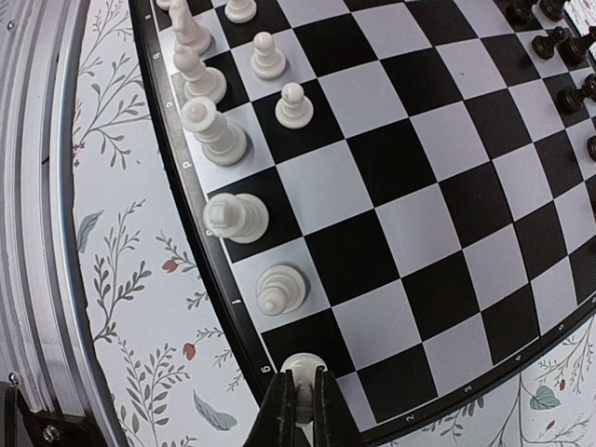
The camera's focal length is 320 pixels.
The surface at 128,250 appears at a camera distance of 5.8 in.
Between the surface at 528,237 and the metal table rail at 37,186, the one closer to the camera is the surface at 528,237.
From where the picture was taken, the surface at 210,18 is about 5.3 in away.
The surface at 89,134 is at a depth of 5.9 in.
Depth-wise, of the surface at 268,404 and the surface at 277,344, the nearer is the surface at 268,404.
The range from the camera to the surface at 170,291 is 5.7 in.
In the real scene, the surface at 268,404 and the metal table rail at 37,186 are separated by 7.3 in, point to point.
